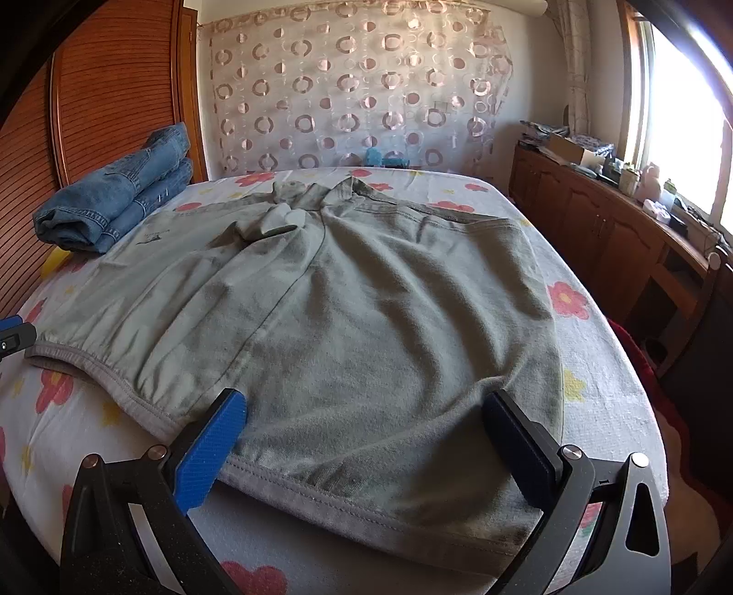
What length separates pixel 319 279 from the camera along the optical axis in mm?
180

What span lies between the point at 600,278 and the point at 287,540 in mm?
1353

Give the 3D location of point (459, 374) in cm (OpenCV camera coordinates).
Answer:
(4.2, 2.1, 12.6)

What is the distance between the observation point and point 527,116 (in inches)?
55.99

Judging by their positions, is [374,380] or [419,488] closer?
[419,488]

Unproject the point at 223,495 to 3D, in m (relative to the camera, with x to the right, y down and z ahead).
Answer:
(-0.056, 0.068, 0.098)

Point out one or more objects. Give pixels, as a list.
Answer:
- wooden dresser (617, 219)

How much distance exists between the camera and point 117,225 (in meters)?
0.271

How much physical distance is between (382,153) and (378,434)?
195.6 cm

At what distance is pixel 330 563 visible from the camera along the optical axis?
3.18 inches

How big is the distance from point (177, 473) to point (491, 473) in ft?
0.336

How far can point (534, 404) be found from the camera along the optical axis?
0.110 metres

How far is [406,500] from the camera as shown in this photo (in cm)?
9.1

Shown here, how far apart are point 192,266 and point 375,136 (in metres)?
1.832

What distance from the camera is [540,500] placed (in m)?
0.065

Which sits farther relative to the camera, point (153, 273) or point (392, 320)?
point (153, 273)

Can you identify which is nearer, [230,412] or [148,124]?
[230,412]

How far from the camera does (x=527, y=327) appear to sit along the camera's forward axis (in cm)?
14.3
